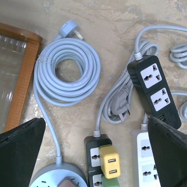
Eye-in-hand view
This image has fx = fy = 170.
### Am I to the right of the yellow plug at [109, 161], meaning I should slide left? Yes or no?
no

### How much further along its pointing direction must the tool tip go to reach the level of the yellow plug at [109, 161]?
approx. 2.0 cm

